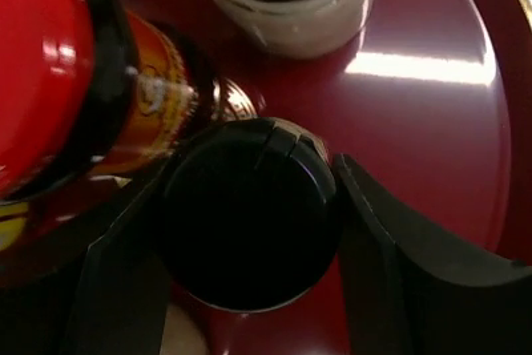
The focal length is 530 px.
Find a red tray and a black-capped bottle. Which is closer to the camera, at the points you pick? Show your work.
Red tray: pixel (444, 3), depth ≈ 22.5 cm
Black-capped bottle: pixel (245, 229), depth ≈ 10.8 cm
Compare the depths: 10.8 < 22.5
Answer: black-capped bottle
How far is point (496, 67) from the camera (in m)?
0.219
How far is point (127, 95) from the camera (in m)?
0.130
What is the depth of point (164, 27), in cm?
20.9
